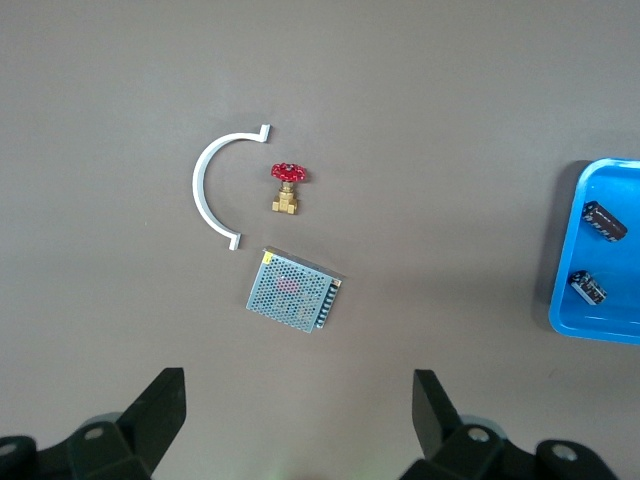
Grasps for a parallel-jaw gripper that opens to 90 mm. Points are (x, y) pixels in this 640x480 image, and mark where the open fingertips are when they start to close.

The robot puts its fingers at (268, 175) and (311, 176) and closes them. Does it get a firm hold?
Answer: Yes

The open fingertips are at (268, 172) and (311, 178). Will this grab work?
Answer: Yes

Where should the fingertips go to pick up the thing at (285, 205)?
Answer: [[272, 186], [313, 177]]

